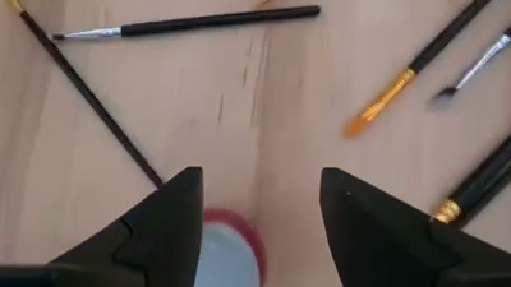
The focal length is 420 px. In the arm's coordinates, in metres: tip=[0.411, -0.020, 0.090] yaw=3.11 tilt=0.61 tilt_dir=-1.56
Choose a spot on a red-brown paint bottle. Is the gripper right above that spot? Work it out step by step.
Red-brown paint bottle: pixel (222, 276)
Spot straight below the gripper: (255, 207)
Offset right in the picture: about -0.012 m
Offset up in the picture: about -0.023 m
Picture right, in the arm's axes = (cos(yaw), sin(yaw)) = (cos(3.11), sin(3.11)) = (-1.000, 0.032)
Picture up, in the arm's axes = (-sin(yaw), cos(yaw)) = (-0.032, -1.000)
Move = offset right * picture right + offset up * picture up = -0.012 * (-1.000, 0.032) + (-0.023) * (-0.032, -1.000) = (0.013, 0.023) m
Target = tip + move = (0.411, -0.020) + (0.013, 0.023) = (0.424, 0.003) m
Distance to move = sqrt(0.013^2 + 0.023^2) = 0.026 m
Lined up (within 0.02 m)? 0.026 >= 0.02, so no
